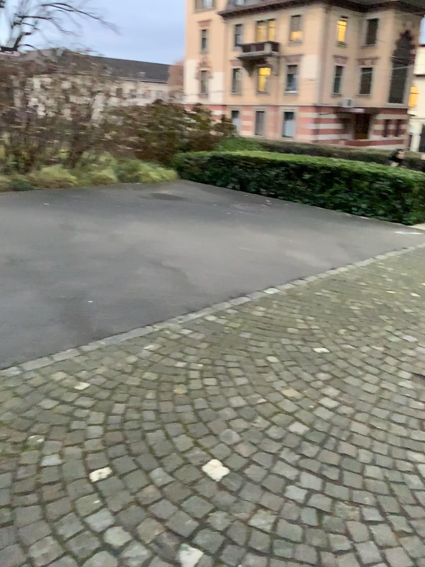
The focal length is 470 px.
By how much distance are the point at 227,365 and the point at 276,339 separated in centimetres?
55

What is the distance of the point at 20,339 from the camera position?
3.24 meters

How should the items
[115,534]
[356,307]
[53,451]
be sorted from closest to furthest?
[115,534]
[53,451]
[356,307]

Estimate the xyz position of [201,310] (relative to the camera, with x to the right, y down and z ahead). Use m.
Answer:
(-0.08, 0.27, 3.84)

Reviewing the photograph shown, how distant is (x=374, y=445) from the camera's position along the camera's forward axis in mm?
2320

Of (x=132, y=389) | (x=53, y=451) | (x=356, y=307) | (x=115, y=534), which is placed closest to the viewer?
(x=115, y=534)

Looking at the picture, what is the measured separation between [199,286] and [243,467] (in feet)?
7.80

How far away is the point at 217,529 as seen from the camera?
1.82 meters

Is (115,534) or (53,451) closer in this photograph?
(115,534)

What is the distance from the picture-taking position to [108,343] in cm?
322

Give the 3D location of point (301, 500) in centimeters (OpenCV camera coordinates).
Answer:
(37, 93, 196)

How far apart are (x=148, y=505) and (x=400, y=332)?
96.9 inches

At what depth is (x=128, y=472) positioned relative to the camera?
6.79ft

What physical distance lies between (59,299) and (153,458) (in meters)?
2.14

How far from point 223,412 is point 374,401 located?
88cm

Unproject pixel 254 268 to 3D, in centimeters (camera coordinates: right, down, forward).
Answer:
(45, -10, 493)

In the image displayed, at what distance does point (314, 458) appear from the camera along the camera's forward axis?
2209mm

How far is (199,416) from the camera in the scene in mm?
2484

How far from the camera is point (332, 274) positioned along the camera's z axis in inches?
191

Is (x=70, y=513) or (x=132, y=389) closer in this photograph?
(x=70, y=513)

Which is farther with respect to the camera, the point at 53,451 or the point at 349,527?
the point at 53,451

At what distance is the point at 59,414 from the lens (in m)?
2.44

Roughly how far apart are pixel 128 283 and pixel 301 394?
2153 mm
